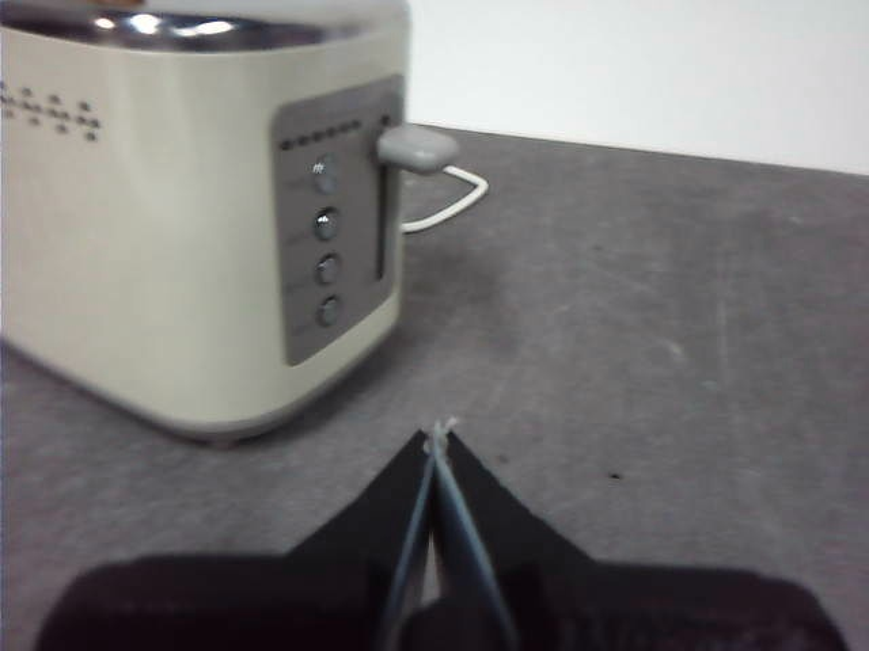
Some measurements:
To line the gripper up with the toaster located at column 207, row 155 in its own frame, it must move five centimetres up.
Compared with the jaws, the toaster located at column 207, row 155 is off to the left.
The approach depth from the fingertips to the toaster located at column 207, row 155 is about nine centimetres.
